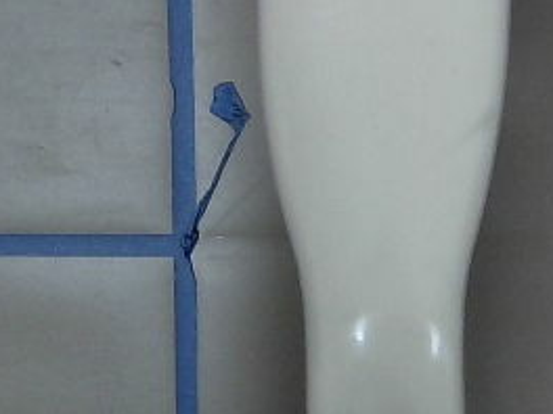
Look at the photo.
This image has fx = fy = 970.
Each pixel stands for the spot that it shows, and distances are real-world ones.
Prompt: Based on this photo, what's the distance between pixel x=233, y=195 and pixel x=139, y=49?
Response: 72 mm

Prompt: Based on this photo, what's the distance between pixel x=518, y=109 and pixel x=72, y=306?
Response: 209 mm

Prompt: Based on this photo, what's the distance between pixel x=539, y=289 and pixel x=250, y=258?
Response: 126 mm

Prompt: Range to pixel x=518, y=109?
Response: 398 mm

Prompt: Estimate the camera's range to pixel x=139, y=49.
Response: 399 mm

